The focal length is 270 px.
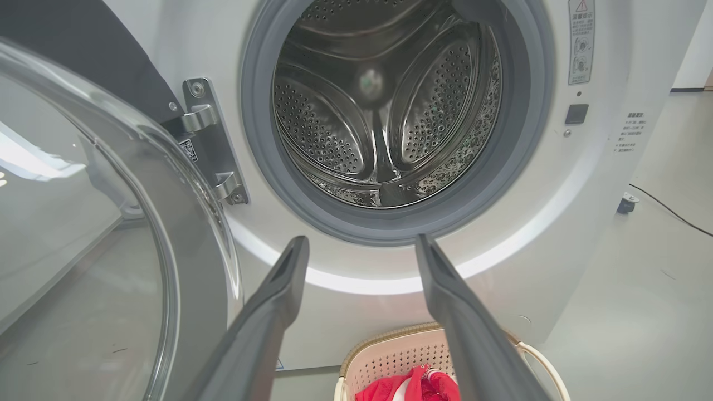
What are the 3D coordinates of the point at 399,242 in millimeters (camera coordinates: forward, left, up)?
(357, -57, -61)

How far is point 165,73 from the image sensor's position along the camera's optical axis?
23.0cm

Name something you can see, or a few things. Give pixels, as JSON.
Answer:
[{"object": "drum", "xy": [384, 105]}]

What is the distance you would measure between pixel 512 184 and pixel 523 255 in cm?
10.8

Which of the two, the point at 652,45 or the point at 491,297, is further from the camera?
the point at 491,297

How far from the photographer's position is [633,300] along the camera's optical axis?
1.933ft

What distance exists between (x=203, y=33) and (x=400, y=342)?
452 mm

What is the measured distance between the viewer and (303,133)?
2.007 ft

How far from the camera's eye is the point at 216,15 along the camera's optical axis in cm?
22.3

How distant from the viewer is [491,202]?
33.1cm

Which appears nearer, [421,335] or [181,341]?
[181,341]

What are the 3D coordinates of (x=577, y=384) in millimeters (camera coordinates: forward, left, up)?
(450, -380, -322)

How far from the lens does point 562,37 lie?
0.244 metres

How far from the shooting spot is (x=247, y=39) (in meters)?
0.236

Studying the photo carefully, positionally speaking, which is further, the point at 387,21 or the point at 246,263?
the point at 387,21

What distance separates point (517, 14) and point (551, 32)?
0.041 meters

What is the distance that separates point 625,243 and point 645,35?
777 mm

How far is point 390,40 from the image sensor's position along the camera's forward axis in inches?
19.98
